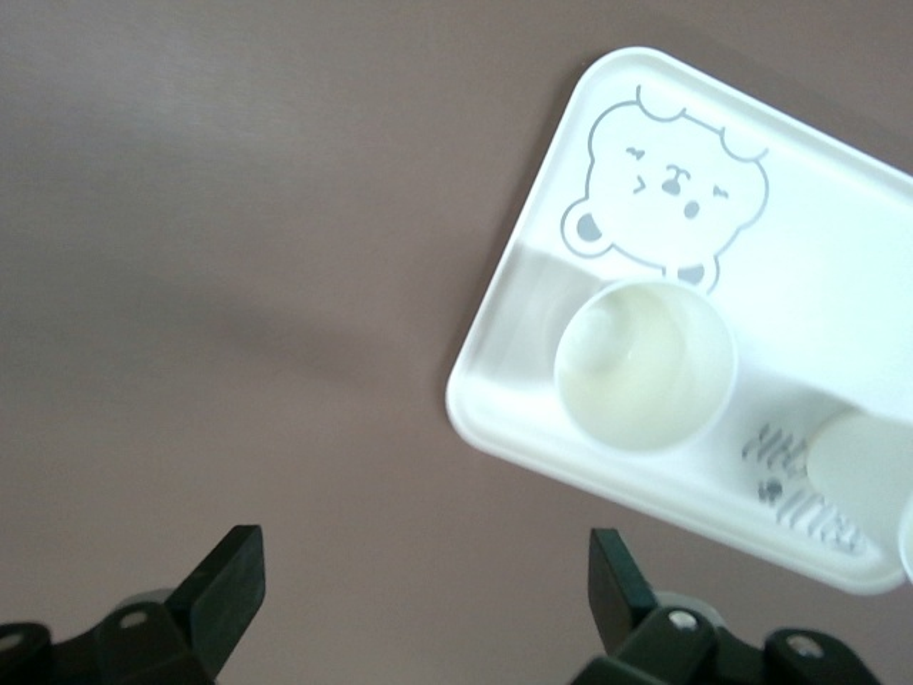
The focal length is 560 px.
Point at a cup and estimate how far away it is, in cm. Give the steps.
Location: (645, 363)
Endpoints: (597, 296), (691, 437)
Apparent span = √((691 - 597)² + (437 - 296)²) = 169 px
True span ≈ 8.7 cm
Depth = focal length · true span / apparent span = 560 · 8.7 / 169 = 28.8 cm
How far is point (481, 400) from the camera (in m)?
0.304
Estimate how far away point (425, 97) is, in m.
0.279
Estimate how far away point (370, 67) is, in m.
0.275
